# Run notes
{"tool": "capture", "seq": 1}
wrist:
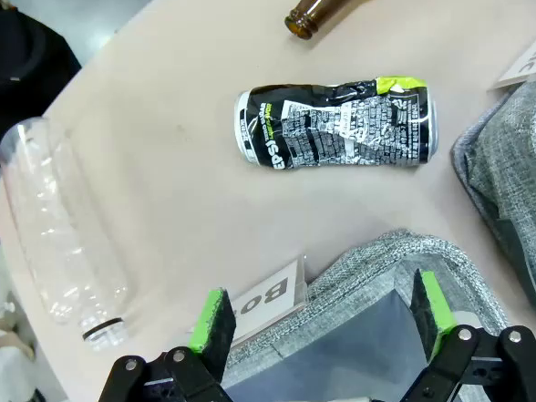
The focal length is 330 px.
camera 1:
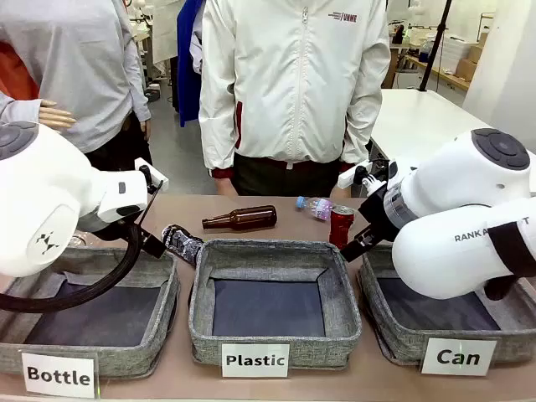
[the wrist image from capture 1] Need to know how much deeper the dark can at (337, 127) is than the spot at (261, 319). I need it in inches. ~1.0 inches
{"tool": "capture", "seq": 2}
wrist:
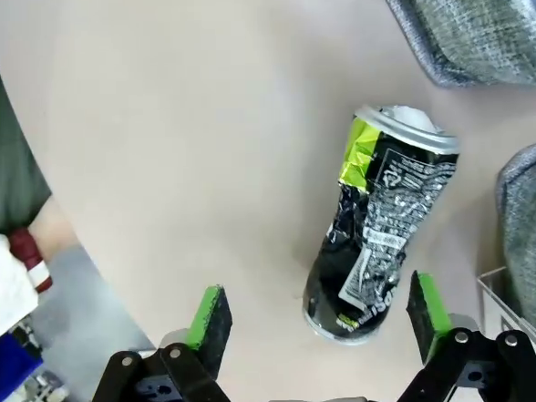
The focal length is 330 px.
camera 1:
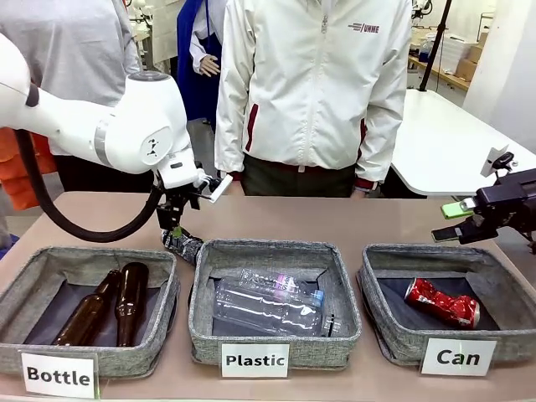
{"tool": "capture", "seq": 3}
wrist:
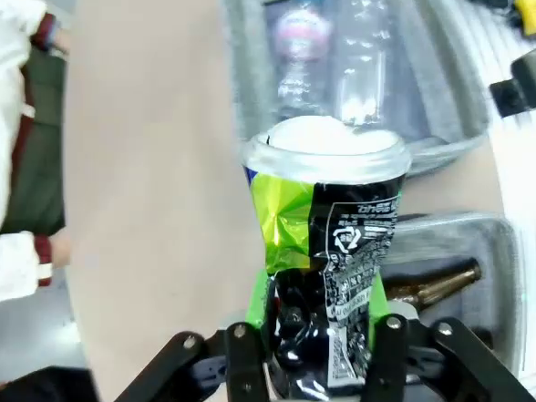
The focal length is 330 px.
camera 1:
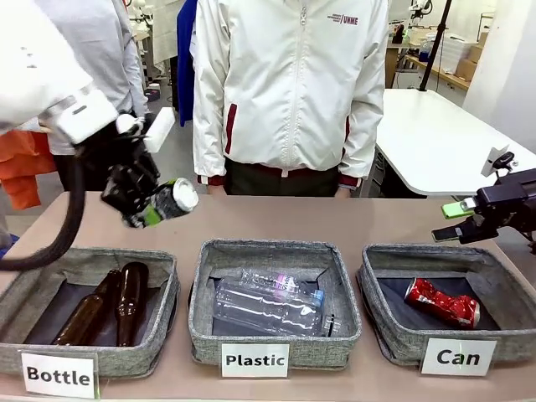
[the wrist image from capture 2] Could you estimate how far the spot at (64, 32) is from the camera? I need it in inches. ~8.0 inches
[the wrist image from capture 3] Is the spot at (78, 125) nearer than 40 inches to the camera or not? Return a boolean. true
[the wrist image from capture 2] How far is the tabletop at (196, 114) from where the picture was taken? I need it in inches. ~8.0 inches
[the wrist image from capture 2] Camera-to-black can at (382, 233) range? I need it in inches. ~6.1 inches
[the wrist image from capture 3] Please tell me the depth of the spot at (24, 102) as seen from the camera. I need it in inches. ~16.5 inches
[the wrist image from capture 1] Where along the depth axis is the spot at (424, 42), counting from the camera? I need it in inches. ~9.2 inches
